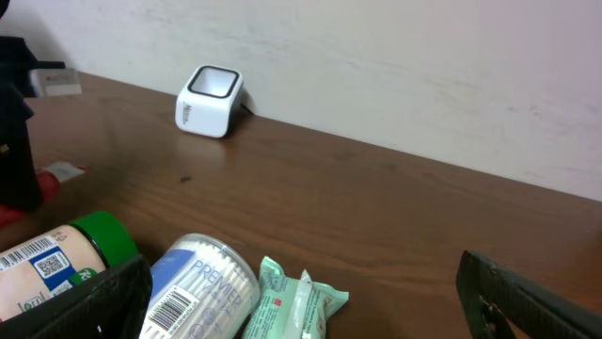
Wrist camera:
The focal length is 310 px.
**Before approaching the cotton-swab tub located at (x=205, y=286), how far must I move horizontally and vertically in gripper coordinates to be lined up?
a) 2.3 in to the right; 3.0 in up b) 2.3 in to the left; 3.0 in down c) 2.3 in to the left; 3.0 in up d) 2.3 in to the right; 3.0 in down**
b

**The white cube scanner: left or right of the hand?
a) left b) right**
a

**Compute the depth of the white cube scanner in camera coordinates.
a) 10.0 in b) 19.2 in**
b

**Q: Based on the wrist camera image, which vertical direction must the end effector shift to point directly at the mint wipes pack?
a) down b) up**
a

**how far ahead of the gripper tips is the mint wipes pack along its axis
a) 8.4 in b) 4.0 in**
b

